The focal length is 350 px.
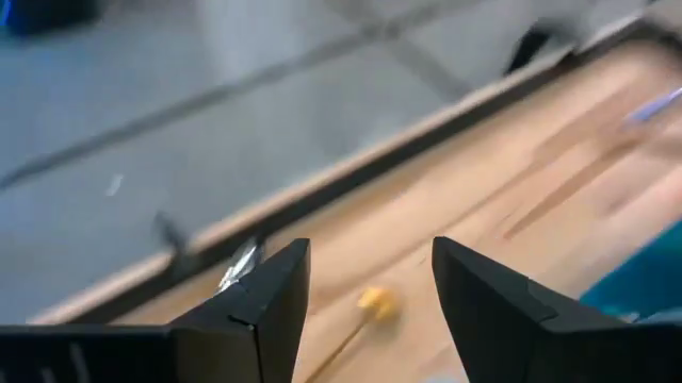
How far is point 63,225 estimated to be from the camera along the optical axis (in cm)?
135.7

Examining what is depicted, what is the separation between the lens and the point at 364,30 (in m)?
2.089

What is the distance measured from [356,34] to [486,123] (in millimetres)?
1830

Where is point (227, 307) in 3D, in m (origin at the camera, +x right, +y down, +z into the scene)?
(-0.021, 0.021, 0.062)

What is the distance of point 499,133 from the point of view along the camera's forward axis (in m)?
0.450

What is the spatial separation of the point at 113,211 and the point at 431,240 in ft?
4.780

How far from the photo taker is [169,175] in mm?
1491

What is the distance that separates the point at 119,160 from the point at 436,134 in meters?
1.573

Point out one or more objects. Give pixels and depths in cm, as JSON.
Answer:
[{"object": "gold spoon", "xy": [372, 303], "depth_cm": 31.9}]

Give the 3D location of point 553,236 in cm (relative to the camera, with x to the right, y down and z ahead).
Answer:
(22.5, 4.5, 36.6)

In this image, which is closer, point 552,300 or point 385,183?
point 552,300

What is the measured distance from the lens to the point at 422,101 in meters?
1.758

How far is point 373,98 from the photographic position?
1.772m

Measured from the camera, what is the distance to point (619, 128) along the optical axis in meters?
0.455

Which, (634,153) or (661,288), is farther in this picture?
(634,153)

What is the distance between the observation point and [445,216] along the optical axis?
38.0 centimetres

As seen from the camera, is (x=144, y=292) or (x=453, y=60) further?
(x=453, y=60)

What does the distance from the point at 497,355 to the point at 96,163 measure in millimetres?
1857
